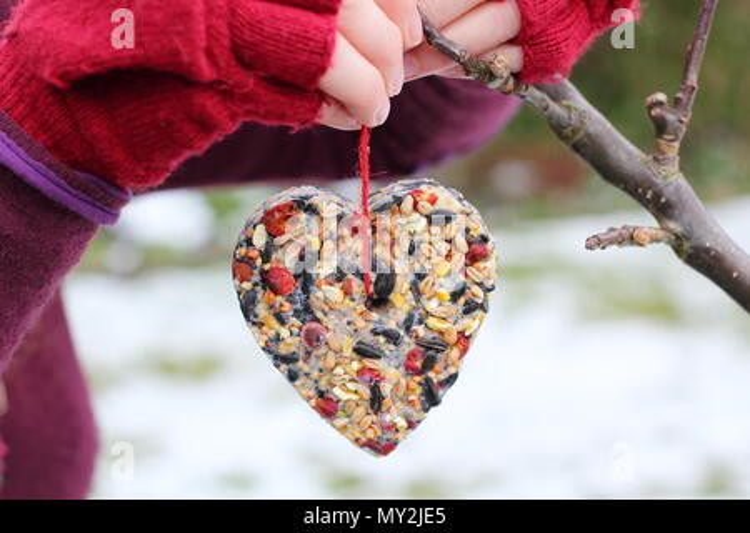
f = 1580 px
| camera-to-bare twig at pixel [629, 237] distance | 0.584 metres. |
| the spot at pixel [397, 199] to the red string loop at pixel [365, 207] straight line | 0.014 metres. |
| depth reading for the red string loop at pixel [365, 207] | 0.596 metres. |
| depth to the spot at pixel [305, 114] | 0.550 metres. |
